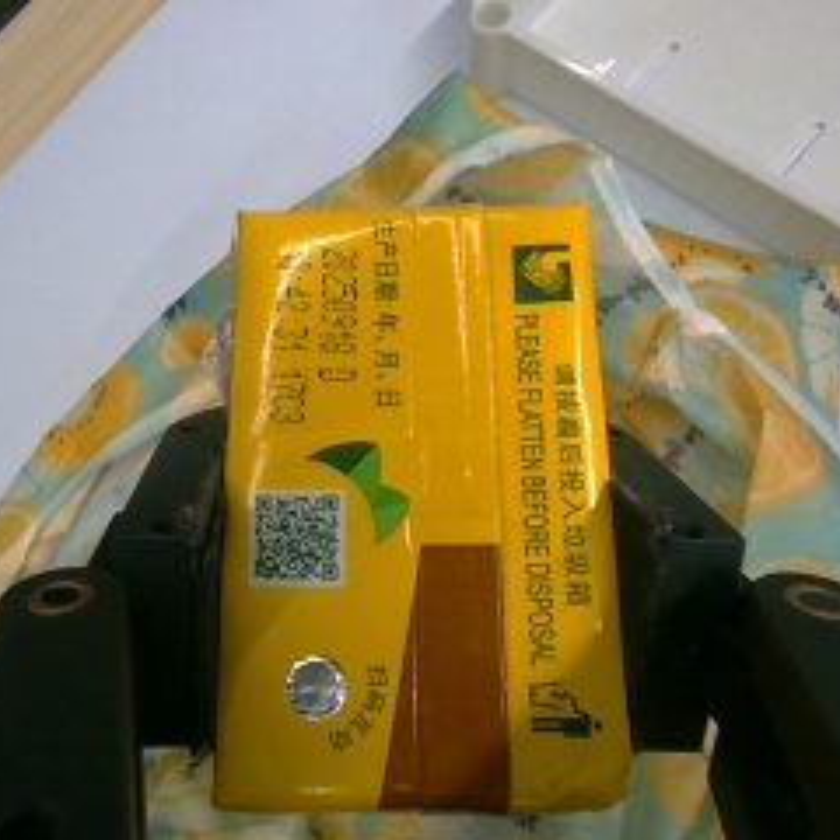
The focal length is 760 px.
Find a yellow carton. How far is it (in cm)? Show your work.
Location: (421, 677)
Edge pixels: (229, 509), (607, 509)
Span in pixels = 607 − 229 = 378 px
Real span ≈ 4.2 cm
Depth = focal length × real span / span in pixels = 760 × 4.2 / 378 = 8.4 cm
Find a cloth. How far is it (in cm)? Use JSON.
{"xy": [719, 316], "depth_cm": 23.1}
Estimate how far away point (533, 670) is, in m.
0.079
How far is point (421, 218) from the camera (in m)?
0.092
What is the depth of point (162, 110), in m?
0.336
